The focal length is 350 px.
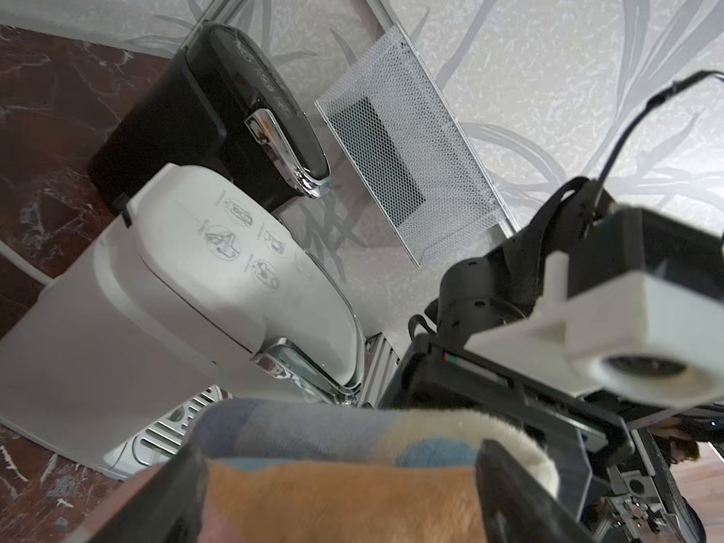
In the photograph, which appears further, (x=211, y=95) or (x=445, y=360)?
(x=211, y=95)

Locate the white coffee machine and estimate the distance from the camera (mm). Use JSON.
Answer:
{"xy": [148, 298], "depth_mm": 185}

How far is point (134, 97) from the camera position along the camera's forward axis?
52.8 centimetres

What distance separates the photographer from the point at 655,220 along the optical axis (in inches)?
4.34

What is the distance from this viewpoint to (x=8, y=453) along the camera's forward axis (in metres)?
0.253

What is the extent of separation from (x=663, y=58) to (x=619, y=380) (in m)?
0.705

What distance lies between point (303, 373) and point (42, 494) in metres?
0.235

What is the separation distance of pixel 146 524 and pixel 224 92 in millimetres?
362

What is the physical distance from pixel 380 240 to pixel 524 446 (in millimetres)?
672

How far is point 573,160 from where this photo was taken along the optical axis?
25.67 inches

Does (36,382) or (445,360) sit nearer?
(445,360)

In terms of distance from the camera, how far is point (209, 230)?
7.78 inches

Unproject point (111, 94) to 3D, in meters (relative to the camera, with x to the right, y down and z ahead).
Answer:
(-0.377, -0.248, 0.490)

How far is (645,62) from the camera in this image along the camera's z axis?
0.582 meters

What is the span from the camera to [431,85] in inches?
24.03

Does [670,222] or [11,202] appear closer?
[670,222]

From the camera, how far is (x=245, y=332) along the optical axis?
19.9 cm

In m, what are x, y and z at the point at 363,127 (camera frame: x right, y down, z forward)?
(-0.001, -0.247, 0.633)
